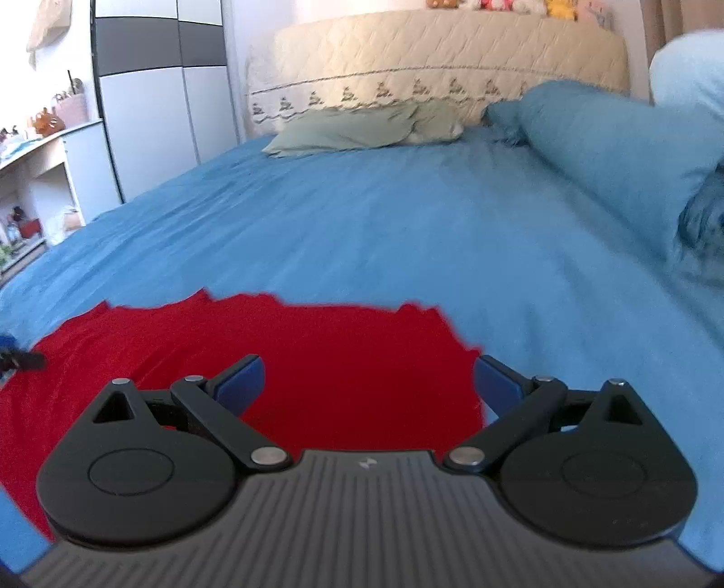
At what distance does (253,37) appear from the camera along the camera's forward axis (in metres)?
1.290

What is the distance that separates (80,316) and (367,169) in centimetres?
61.7

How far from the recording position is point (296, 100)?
52.16 inches

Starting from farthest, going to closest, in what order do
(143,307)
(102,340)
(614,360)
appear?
1. (143,307)
2. (102,340)
3. (614,360)

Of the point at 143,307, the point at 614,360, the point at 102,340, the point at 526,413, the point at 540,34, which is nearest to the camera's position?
the point at 526,413

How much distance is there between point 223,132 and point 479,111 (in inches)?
48.00

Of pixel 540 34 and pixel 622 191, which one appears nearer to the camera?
pixel 622 191

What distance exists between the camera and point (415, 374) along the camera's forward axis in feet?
0.665

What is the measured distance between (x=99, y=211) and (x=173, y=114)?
561 mm

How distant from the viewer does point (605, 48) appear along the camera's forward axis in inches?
32.53

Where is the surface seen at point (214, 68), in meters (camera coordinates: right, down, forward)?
(-0.759, -1.091, 1.283)

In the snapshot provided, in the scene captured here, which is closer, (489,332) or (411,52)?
(489,332)

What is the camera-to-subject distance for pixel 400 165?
714mm

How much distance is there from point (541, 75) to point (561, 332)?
1279 mm

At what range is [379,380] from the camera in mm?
201

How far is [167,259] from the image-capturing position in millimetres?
413

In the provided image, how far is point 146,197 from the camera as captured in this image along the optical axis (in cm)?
75.0

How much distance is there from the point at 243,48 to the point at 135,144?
2.764 feet

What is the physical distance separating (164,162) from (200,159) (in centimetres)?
25.2

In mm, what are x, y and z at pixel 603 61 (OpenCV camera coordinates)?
(961, -915, 859)

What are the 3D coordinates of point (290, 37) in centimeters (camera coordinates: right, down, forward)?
(-35.3, -115.2, 120.0)

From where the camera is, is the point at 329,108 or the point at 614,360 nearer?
the point at 614,360

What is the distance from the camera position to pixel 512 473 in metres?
0.050
